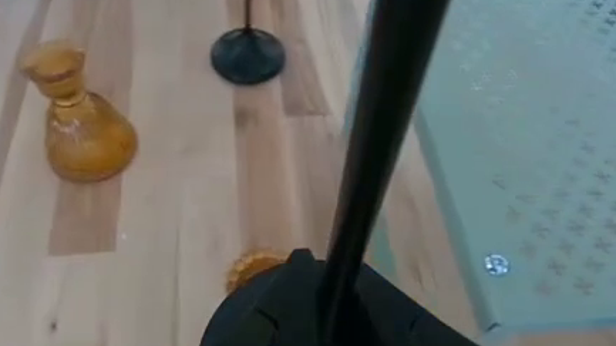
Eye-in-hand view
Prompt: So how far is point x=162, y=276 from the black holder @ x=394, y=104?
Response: The distance separating point x=162, y=276 and the black holder @ x=394, y=104 is roughly 0.284 m.

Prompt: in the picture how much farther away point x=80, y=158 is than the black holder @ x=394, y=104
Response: The difference in camera distance, point x=80, y=158 minus the black holder @ x=394, y=104, is 0.278 m.

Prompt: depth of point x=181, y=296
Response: From the look of it, point x=181, y=296 is 0.296 m from the camera.

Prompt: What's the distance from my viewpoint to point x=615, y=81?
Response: From the viewpoint of this photo, point x=615, y=81 is 0.245 m away.

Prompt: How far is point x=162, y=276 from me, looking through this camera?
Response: The depth of point x=162, y=276 is 0.303 m.

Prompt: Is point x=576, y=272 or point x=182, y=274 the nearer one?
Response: In the depth comparison of point x=576, y=272 and point x=182, y=274, the closer one is point x=576, y=272.

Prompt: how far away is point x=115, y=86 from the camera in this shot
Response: In this image, the depth of point x=115, y=86 is roughly 0.397 m.

